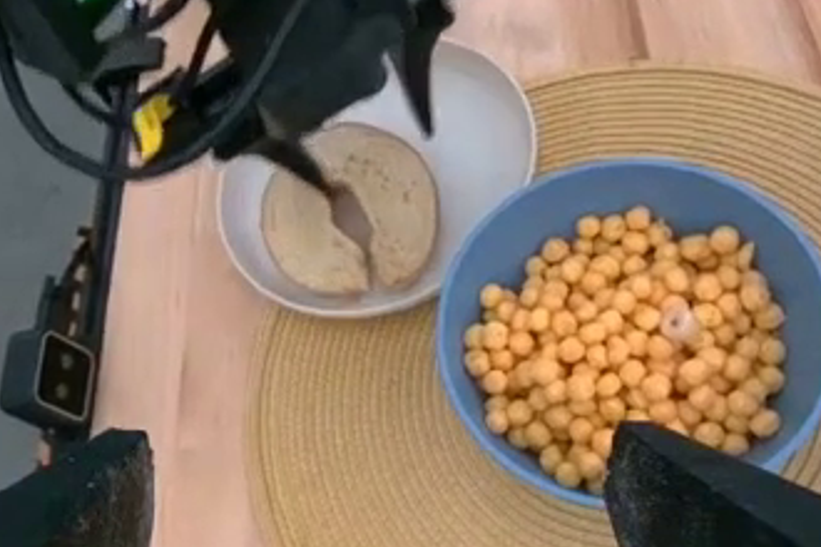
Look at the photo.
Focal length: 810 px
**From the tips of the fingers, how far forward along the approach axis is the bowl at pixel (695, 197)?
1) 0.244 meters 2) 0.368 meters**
1

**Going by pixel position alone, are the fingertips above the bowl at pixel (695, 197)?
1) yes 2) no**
2

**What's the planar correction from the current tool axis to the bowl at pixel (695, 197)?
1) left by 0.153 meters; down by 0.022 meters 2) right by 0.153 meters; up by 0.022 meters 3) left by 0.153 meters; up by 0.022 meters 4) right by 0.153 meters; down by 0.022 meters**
4

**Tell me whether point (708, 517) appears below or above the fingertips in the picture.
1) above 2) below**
2

